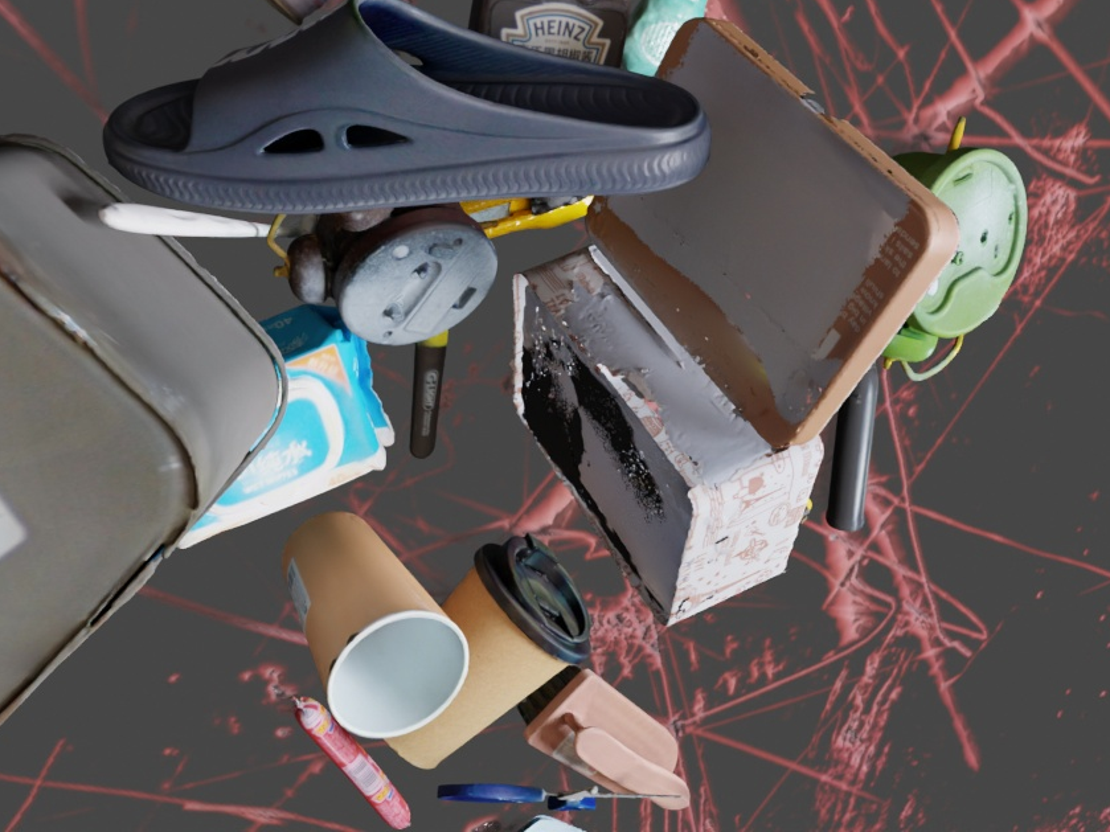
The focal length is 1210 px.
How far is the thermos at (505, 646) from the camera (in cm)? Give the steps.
Edge pixels: (387, 745), (585, 607)
Physical span parallel to the image plane: about 15.0 cm
Span in the image = sqrt((585 - 387)^2 + (745 - 607)^2) = 241 px
Depth = focal length * physical span / span in the image = 1210 * 15.0 / 241 = 75.3 cm
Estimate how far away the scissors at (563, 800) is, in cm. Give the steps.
Edge pixels: (437, 791), (658, 803)
Physical span parallel to the image plane: about 14.9 cm
Span in the image = sqrt((658 - 437)^2 + (803 - 791)^2) = 221 px
Depth = focal length * physical span / span in the image = 1210 * 14.9 / 221 = 81.6 cm
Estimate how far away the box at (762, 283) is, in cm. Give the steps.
Edge pixels: (885, 152), (616, 559)
Physical span parallel to the image plane: about 24.4 cm
Span in the image = sqrt((885 - 616)^2 + (559 - 152)^2) = 488 px
Depth = focal length * physical span / span in the image = 1210 * 24.4 / 488 = 60.5 cm
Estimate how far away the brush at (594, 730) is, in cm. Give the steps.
Edge pixels: (519, 704), (690, 803)
Physical span parallel to the image plane: about 13.7 cm
Span in the image = sqrt((690 - 519)^2 + (803 - 704)^2) = 198 px
Depth = focal length * physical span / span in the image = 1210 * 13.7 / 198 = 83.7 cm
